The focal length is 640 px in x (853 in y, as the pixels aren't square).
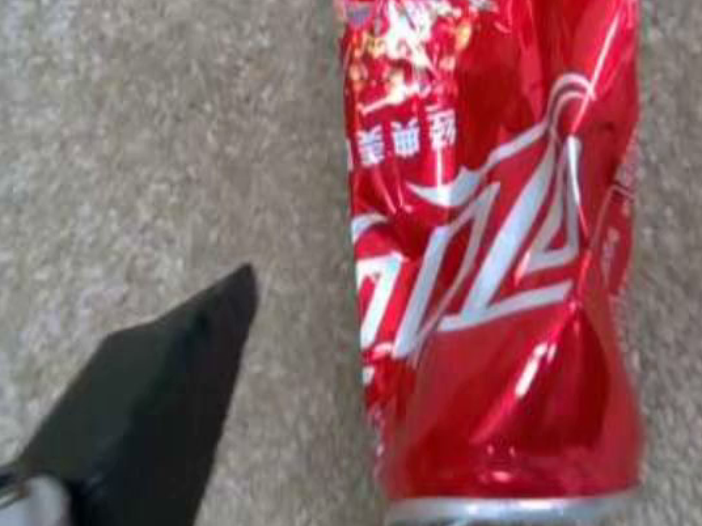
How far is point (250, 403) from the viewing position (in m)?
0.17

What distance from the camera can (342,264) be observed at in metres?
0.17

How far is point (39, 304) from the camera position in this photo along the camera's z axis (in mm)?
204

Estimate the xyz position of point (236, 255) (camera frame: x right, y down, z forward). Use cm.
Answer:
(-3.0, -0.1, 18.0)

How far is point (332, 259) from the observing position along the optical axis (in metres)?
0.17

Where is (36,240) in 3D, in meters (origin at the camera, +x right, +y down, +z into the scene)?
(-0.093, -0.005, 0.206)

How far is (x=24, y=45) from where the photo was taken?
8.26 inches

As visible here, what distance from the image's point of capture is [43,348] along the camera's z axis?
202 millimetres

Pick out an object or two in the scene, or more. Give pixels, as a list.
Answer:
- crushed red can (495,183)

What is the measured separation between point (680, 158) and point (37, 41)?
7.28 inches

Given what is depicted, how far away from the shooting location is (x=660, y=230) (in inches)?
5.63

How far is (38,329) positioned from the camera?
203 millimetres

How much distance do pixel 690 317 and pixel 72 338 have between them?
0.558ft

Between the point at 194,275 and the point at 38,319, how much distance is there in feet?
0.18
